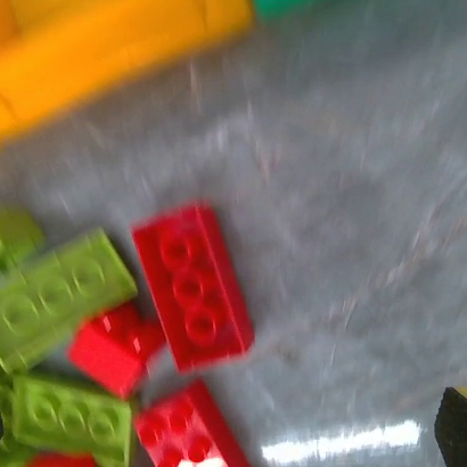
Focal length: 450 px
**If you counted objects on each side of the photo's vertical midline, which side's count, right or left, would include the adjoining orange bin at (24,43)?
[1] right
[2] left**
[2]

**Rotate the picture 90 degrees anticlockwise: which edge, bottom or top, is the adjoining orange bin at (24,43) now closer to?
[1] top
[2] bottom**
[2]

